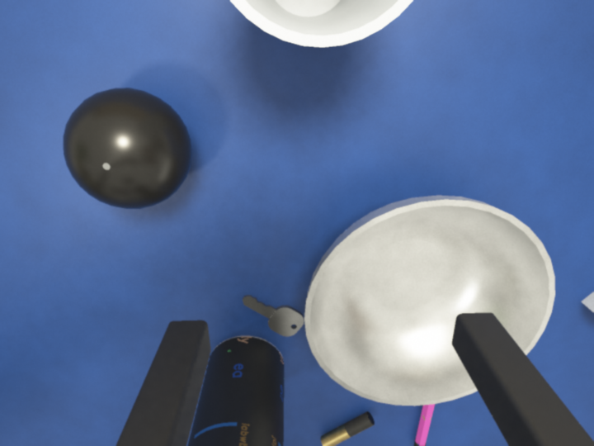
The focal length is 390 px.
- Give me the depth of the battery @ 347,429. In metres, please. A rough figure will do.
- The camera sees the battery @ 347,429 at a depth of 0.30 m.
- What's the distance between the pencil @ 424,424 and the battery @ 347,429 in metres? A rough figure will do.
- The actual distance between the pencil @ 424,424 and the battery @ 347,429 is close to 0.06 m.
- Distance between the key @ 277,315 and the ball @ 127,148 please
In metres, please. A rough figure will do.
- The direct distance between the key @ 277,315 and the ball @ 127,148 works out to 0.15 m.
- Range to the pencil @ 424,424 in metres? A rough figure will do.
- In camera coordinates, the pencil @ 424,424 has a depth of 0.30 m.
